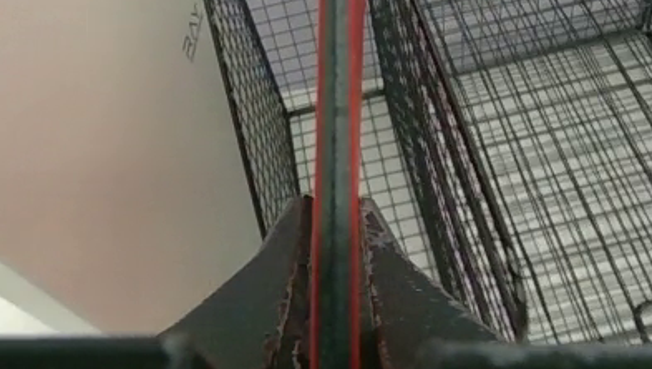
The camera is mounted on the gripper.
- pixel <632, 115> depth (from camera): 54.0 cm
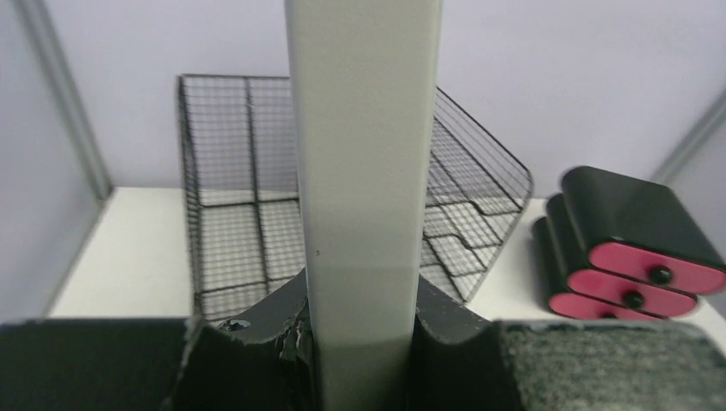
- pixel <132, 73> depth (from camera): 56.0 cm
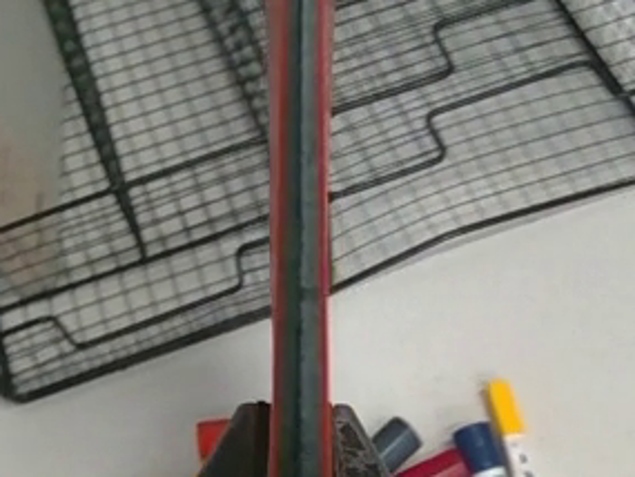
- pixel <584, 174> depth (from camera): 56.8 cm
